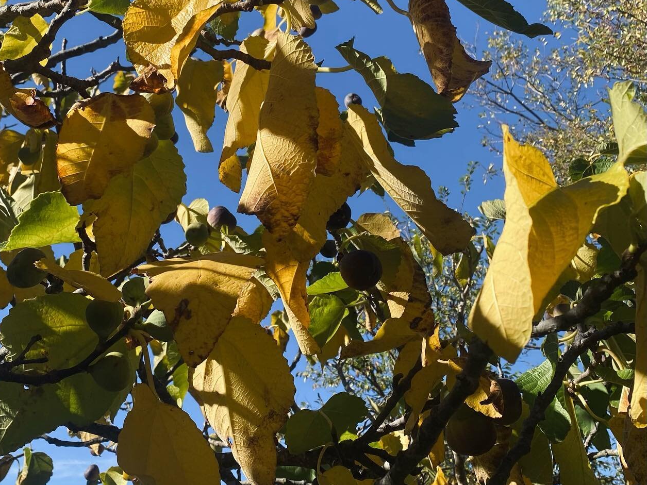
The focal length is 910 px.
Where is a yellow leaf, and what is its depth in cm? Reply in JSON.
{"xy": [535, 244], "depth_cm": 44.4}
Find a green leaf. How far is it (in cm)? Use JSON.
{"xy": [402, 99], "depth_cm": 68.9}
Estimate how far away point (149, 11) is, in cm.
65.5
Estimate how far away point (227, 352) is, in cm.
65.4
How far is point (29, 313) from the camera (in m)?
0.75
